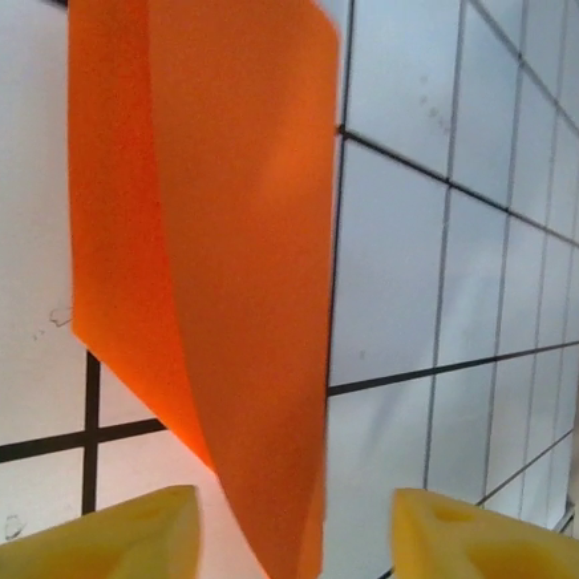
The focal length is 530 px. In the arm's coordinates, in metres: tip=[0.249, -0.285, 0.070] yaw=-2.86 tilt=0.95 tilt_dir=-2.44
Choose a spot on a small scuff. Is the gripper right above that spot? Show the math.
Small scuff: at (15, 525)
Going straight down, the gripper lands at: (99, 439)
Gap right in the picture ≈ -0.022 m
Gap up in the picture ≈ -0.014 m
Picture right, in the arm's axes = (cos(yaw), sin(yaw)) = (cos(-2.86), sin(-2.86)) = (-0.961, -0.278)
Picture up, in the arm's axes = (-sin(yaw), cos(yaw)) = (0.278, -0.961)
Move = gap right * picture right + gap up * picture up = -0.022 * (-0.961, -0.278) + (-0.014) * (0.278, -0.961) = (0.017, 0.020) m
Goal = tip + move = (0.249, -0.285) + (0.017, 0.020) = (0.266, -0.265) m
Length of the move = sqrt(0.017^2 + 0.020^2) = 0.026 m
Lined up (within 0.02 m)? 0.026 >= 0.02, so no
